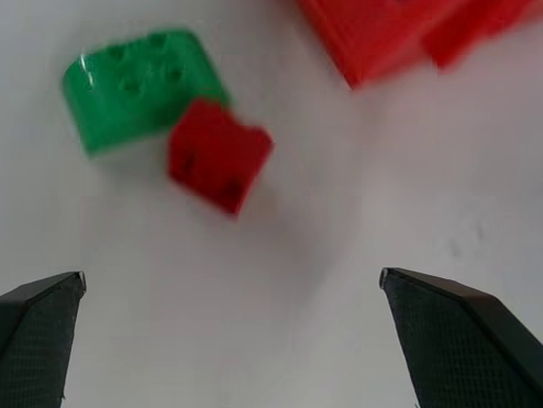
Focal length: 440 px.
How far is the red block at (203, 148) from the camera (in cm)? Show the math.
Actual span ≈ 3.3 cm
Endpoints: (172, 131), (255, 177)
Span in the image = sqrt((255 - 172)^2 + (177 - 131)^2) = 95 px
Distance = focal length * actual span / span in the image = 440 * 3.3 / 95 = 15.3 cm
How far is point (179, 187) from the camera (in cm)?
17.2
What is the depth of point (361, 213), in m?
0.17
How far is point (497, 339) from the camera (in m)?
0.07
